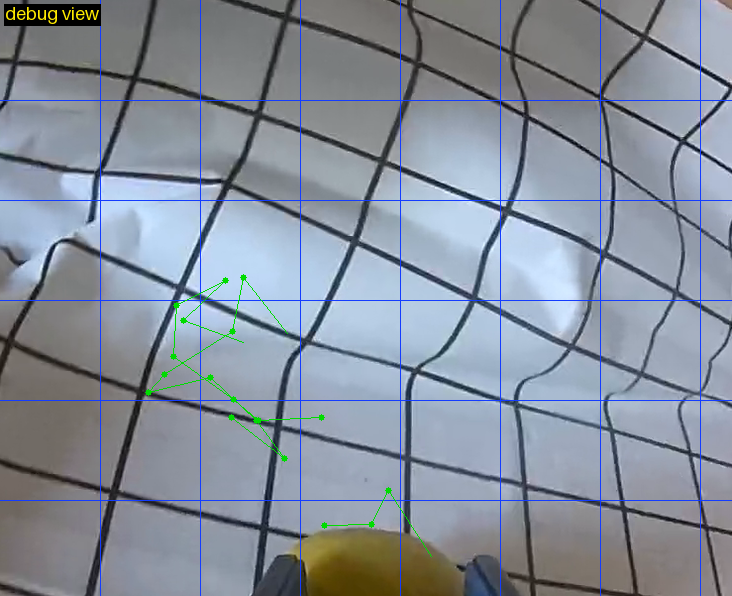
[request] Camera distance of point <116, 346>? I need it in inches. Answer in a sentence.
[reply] The camera sees point <116, 346> at a depth of 9.3 in.
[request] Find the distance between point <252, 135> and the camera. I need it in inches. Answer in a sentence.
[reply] The distance between the lens and point <252, 135> is 10.2 in.
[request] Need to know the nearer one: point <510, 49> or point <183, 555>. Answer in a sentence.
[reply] In this photo, of point <510, 49> and point <183, 555>, the one closer to the camera is point <183, 555>.
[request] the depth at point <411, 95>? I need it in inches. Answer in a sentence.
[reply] From the lens, point <411, 95> is about 9.7 in away.
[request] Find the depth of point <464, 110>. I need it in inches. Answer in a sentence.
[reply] Point <464, 110> has a depth from the camera of 10.0 in.
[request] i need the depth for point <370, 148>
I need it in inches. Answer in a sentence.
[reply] Along the camera's viewing axis, point <370, 148> is 10.1 in out.
